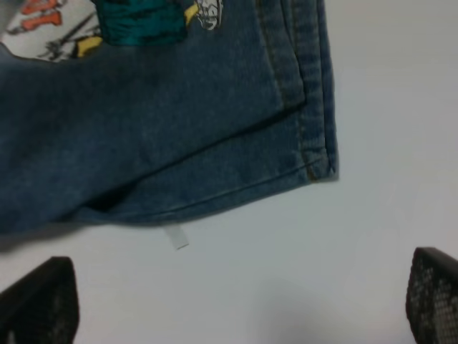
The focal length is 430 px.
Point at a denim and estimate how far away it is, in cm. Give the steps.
Position in the image: (210, 123)
Endpoints: (153, 46), (174, 221)
Size in pixels = √((174 - 153)² + (221 - 46)²) = 176 px
True size ≈ 11.4 cm
Depth = focal length · true size / size in pixels = 430 · 11.4 / 176 = 27.9 cm
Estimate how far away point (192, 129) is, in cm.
28.3
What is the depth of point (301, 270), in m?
0.30
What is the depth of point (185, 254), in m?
0.29
